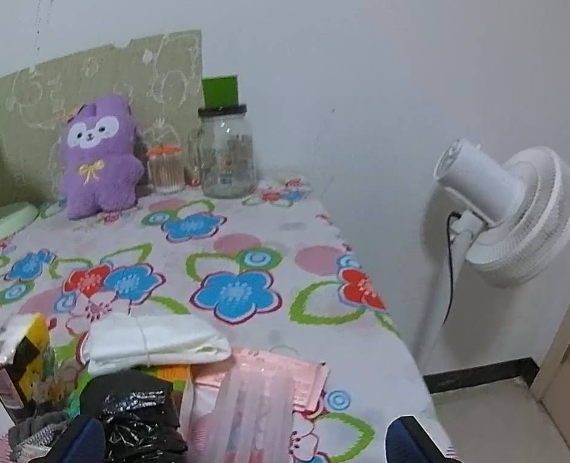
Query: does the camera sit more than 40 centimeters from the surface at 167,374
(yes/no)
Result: No.
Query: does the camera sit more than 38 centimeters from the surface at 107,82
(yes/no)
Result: Yes.
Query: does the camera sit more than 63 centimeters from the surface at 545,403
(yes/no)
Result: Yes.
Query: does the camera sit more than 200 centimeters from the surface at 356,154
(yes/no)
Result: No.
